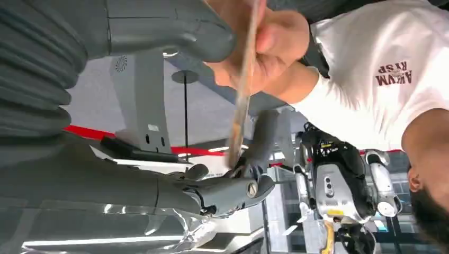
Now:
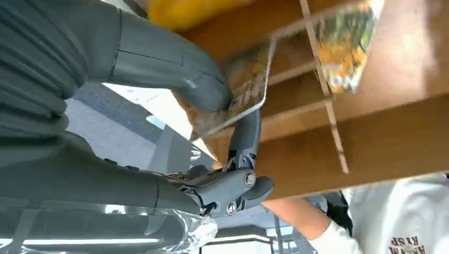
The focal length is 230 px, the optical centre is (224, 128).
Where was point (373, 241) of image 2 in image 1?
[358, 75]
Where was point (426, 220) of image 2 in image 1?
[418, 44]
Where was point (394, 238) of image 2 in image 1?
[382, 67]
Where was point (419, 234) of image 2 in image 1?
[408, 60]
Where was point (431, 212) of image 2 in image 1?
[425, 33]
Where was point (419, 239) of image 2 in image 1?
[408, 65]
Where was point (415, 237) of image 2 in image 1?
[405, 63]
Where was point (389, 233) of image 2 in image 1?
[376, 64]
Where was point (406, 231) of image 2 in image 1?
[395, 59]
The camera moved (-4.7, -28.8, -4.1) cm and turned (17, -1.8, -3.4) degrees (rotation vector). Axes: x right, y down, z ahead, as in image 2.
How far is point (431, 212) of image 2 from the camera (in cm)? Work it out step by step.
Same point in image 1: (425, 33)
Lens distortion: small
Corrected for the turn = (425, 33) rotated by (-17, 1.8, 3.4) degrees = (427, 116)
Parallax in y = 116 - 212 = -96 px
Pixels from centre = 116 - 128 = -12 px
Depth = (focal length · move down - pixels from centre · move ahead) / parallax = (230 · (-28.8) - (-12) · (-4.1)) / (-96) = (-6624 - 49.2) / (-96) = -6673.2 / (-96) = 69.5 cm
